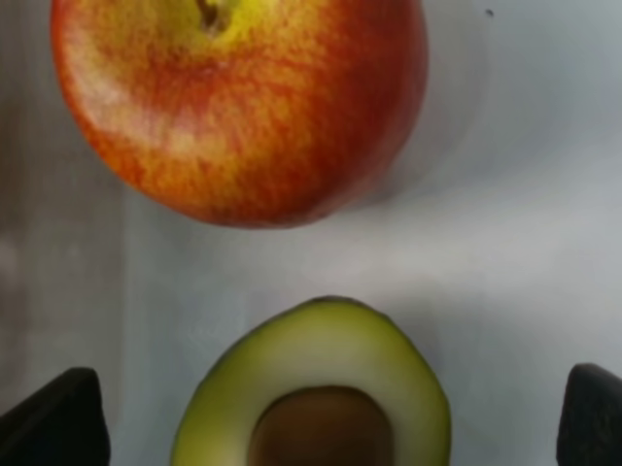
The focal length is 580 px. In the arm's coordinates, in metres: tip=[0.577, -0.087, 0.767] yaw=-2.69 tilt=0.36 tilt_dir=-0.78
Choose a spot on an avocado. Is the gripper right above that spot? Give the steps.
Avocado: pixel (316, 389)
Where the gripper would land: (335, 373)
Error right in the picture ≈ -0.004 m
Error up in the picture ≈ -0.004 m
Picture right, in the arm's axes = (cos(yaw), sin(yaw)) = (cos(-2.69), sin(-2.69)) = (-0.900, -0.436)
Picture up, in the arm's axes = (-sin(yaw), cos(yaw)) = (0.436, -0.900)
Move = error right × picture right + error up × picture up = -0.004 × (-0.900, -0.436) + (-0.004) × (0.436, -0.900) = (0.002, 0.005) m
Target = tip + move = (0.577, -0.087) + (0.002, 0.005) = (0.579, -0.082) m
Distance to move = √(0.002² + 0.005²) = 0.005 m
Lined up (within 0.02 m)? 0.005 < 0.02, so yes
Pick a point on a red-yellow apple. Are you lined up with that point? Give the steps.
Red-yellow apple: pixel (238, 108)
Where the gripper would land: (335, 373)
Error right in the picture ≈ -0.015 m
Error up in the picture ≈ 0.054 m
Picture right, in the arm's axes = (cos(yaw), sin(yaw)) = (cos(-2.69), sin(-2.69)) = (-0.900, -0.436)
Picture up, in the arm's axes = (-sin(yaw), cos(yaw)) = (0.436, -0.900)
Move = error right × picture right + error up × picture up = -0.015 × (-0.900, -0.436) + 0.054 × (0.436, -0.900) = (0.037, -0.042) m
Target = tip + move = (0.577, -0.087) + (0.037, -0.042) = (0.614, -0.129) m
Distance to move = √(0.037² + (-0.042)²) = 0.056 m
Lined up (within 0.02 m)? 0.056 ≥ 0.02, so no
